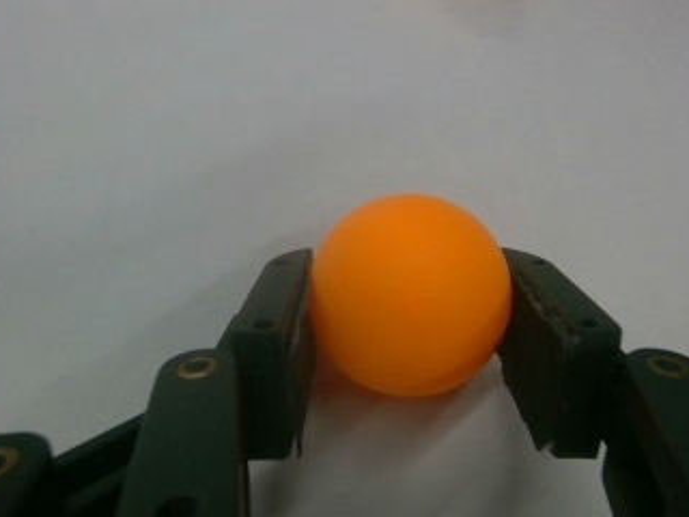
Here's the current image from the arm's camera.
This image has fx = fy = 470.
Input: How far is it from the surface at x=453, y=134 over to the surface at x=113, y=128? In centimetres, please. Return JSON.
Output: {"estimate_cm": 10.5}
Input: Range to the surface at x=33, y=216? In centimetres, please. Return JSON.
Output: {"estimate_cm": 12.1}
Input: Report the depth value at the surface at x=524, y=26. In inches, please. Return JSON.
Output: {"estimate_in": 7.5}
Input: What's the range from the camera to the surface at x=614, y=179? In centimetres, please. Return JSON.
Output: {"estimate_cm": 15.0}
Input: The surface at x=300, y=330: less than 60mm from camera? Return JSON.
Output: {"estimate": false}
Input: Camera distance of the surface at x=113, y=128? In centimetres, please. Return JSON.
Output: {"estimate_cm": 13.9}
